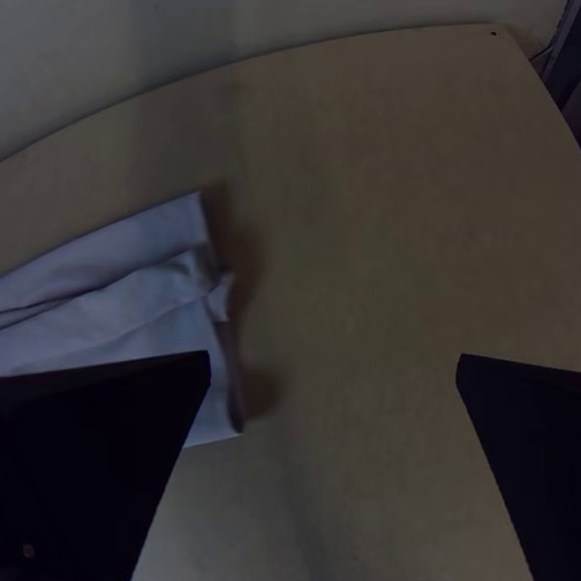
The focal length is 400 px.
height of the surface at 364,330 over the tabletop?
0.0 cm.
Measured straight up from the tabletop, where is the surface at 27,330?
1.7 cm.
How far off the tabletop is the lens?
28.6 cm.
